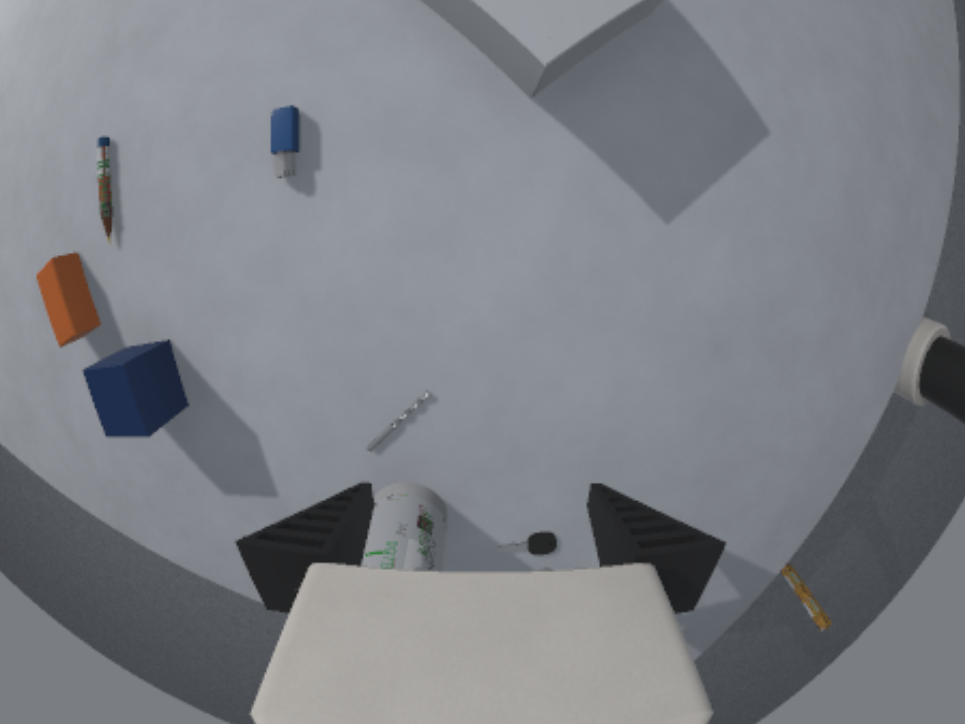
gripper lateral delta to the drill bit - left by 55 mm
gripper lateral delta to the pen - left by 279 mm
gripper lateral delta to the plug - left by 114 mm
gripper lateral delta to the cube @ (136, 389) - left by 228 mm
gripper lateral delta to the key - right by 44 mm
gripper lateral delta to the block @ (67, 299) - left by 321 mm
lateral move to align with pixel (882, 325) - right by 363 mm
